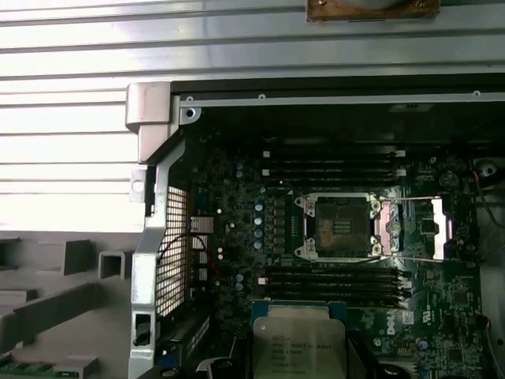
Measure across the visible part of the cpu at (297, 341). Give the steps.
True size ≈ 4.4 cm
Opposite edges: (252, 341), (346, 341)
Size in pixels = 346 - 252 = 94 px
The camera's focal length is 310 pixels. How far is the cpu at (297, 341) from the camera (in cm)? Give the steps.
Distance from the camera = focal length · true size / size in pixels = 310 · 4.4 / 94 = 14.5 cm
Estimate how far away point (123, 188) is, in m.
0.384
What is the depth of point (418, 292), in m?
0.323
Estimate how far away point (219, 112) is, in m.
0.222
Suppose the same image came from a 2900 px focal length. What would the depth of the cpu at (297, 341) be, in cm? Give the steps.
Distance from the camera = focal length · true size / size in pixels = 2900 · 4.4 / 94 = 135.7 cm
